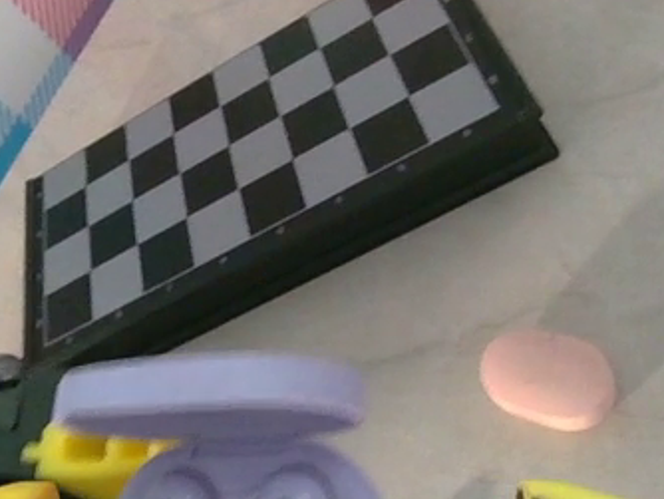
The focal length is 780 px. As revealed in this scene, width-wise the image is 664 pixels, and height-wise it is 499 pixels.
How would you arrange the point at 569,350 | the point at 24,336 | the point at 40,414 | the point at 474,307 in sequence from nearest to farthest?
1. the point at 40,414
2. the point at 569,350
3. the point at 474,307
4. the point at 24,336

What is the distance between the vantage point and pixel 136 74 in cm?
67.8

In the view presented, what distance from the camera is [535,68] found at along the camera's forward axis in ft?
1.592

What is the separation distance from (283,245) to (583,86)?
0.198 meters

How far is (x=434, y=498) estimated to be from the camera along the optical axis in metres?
0.386

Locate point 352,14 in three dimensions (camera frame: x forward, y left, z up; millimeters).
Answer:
(521, -13, 157)

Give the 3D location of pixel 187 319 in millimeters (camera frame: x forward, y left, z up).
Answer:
(488, 91, -44)

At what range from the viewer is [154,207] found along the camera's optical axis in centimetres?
51.7

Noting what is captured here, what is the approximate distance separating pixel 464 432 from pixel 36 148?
0.486m

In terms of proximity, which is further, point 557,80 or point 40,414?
point 557,80

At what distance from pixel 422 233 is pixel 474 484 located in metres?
0.147

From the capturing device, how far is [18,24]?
74.8cm

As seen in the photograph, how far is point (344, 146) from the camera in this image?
0.467m

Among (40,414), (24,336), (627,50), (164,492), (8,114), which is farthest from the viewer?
(8,114)

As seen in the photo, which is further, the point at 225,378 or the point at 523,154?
the point at 523,154

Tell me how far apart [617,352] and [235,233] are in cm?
22.1

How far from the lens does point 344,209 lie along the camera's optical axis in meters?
0.445

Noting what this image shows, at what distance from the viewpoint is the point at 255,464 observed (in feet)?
0.510

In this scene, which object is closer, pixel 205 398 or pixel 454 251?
pixel 205 398

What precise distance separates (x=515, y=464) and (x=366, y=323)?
0.115 meters

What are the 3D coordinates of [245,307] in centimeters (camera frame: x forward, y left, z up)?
(48.9, 5.5, -3.6)

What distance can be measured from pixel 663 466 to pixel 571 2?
289 mm

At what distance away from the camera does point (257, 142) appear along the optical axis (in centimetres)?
50.2
